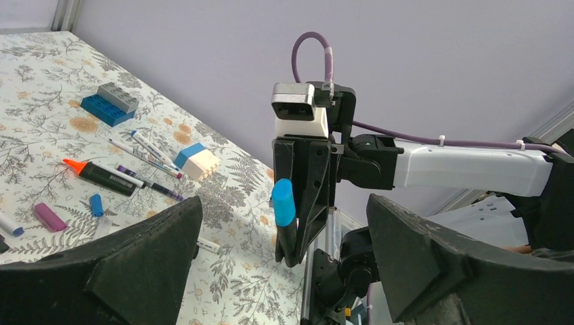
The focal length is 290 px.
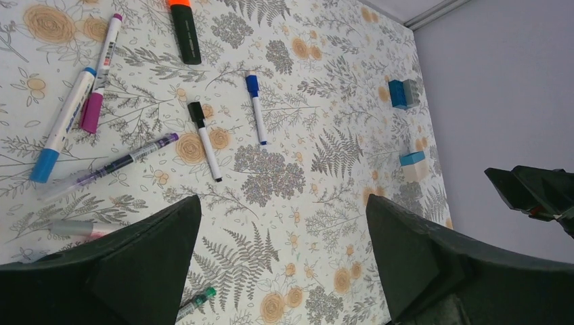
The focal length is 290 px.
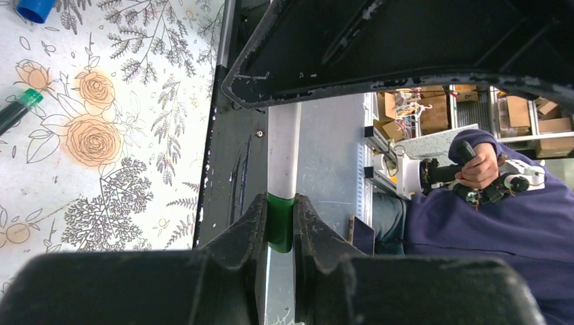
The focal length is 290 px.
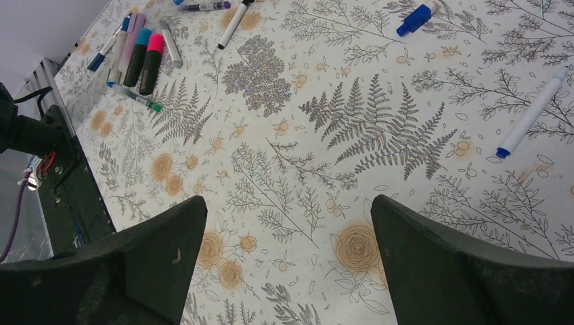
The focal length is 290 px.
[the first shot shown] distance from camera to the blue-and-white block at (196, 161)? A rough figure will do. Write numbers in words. fifty-five centimetres
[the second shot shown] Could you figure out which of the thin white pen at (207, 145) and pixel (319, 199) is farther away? pixel (319, 199)
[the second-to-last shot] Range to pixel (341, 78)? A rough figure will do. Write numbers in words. nine centimetres
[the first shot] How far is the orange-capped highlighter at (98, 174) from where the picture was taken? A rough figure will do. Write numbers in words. forty-two centimetres
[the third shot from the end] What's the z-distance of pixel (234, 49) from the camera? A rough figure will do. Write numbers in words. forty-three centimetres
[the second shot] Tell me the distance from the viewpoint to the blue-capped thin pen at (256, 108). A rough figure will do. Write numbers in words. forty-two centimetres
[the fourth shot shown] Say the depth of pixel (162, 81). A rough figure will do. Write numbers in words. forty-six centimetres
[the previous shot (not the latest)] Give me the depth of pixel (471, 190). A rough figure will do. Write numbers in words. seventy-seven centimetres
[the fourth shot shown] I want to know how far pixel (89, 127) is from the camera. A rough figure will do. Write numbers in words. fifty-three centimetres
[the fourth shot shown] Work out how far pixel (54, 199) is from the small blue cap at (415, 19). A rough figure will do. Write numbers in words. sixty-one centimetres
